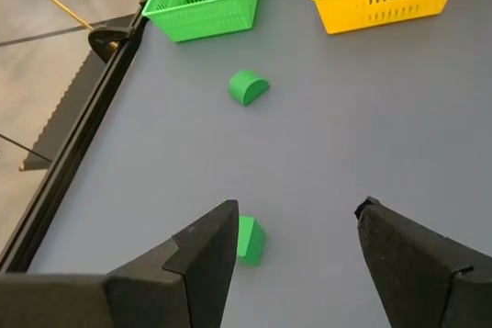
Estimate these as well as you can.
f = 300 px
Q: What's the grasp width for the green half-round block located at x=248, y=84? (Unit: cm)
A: 3.7
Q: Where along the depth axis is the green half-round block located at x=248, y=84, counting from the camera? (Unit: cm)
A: 32.0
